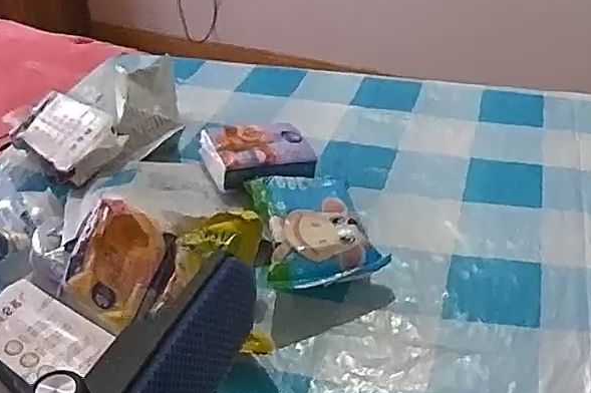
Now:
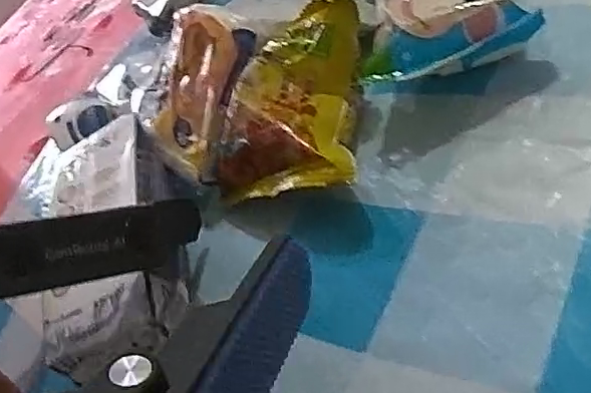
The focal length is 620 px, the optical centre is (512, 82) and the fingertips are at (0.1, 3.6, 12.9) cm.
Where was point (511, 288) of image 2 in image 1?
out of view
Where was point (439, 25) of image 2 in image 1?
[324, 253]
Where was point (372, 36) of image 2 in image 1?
[271, 250]
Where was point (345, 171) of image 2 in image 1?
[266, 347]
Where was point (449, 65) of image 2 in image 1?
[327, 282]
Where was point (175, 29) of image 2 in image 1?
[85, 198]
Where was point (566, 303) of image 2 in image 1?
out of view
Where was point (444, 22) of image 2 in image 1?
[326, 252]
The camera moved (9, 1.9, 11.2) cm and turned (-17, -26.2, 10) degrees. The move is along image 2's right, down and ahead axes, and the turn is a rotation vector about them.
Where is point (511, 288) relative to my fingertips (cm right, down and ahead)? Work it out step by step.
Match in image 1: out of view, so can't triangulate
Depth by eye ≈ 17.9 cm
Right of the camera ≈ 0.0 cm
Down from the camera ≈ 6.2 cm
Offset = (right, down, depth) - fingertips = (0.0, 6.2, 17.9) - (0.1, 3.6, 12.9) = (-0.1, 2.6, 5.0) cm
Would closing now pinch that exact spot? no
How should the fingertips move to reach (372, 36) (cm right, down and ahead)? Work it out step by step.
Match in image 1: (271, 250)
Lens distortion: too large to triangulate
Depth by eye ≈ 26.9 cm
Right of the camera ≈ -6.2 cm
Down from the camera ≈ -2.1 cm
Offset = (right, down, depth) - fingertips = (-6.2, -2.1, 26.9) - (0.1, 3.6, 12.9) = (-6.3, -5.7, 14.0) cm
Would closing now pinch that exact spot? no
